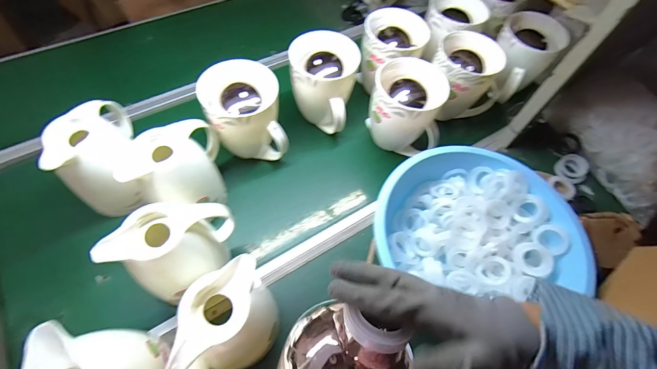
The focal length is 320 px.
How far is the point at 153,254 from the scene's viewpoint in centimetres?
46.2

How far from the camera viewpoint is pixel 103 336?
17.52 inches

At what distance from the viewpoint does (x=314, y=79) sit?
2.206ft

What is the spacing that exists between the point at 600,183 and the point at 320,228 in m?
0.711

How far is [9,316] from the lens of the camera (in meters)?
0.599

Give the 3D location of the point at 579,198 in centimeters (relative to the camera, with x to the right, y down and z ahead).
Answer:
(59.1, 3.3, 75.9)

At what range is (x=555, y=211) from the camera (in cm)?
60.9

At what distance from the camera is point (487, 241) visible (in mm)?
619

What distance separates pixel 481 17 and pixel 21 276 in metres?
1.174

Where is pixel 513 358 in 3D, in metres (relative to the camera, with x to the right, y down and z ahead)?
(0.131, 0.123, 0.228)

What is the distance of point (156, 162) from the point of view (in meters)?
0.558

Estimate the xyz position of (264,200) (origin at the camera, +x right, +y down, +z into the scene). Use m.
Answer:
(-0.147, 0.037, 0.740)

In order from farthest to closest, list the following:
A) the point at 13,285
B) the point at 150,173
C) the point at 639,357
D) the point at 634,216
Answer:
the point at 634,216, the point at 13,285, the point at 150,173, the point at 639,357

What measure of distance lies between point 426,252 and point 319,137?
382mm

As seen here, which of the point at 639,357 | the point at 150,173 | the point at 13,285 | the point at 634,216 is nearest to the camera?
the point at 639,357

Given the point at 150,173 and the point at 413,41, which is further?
the point at 413,41

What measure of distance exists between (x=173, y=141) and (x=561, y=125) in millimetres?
930

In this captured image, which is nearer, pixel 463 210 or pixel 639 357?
pixel 639 357

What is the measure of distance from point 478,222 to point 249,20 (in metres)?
0.907

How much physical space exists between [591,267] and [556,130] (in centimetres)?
45.5

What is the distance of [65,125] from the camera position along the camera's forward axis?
0.562m

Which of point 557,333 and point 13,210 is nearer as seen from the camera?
point 557,333

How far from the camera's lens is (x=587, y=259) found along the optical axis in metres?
0.552
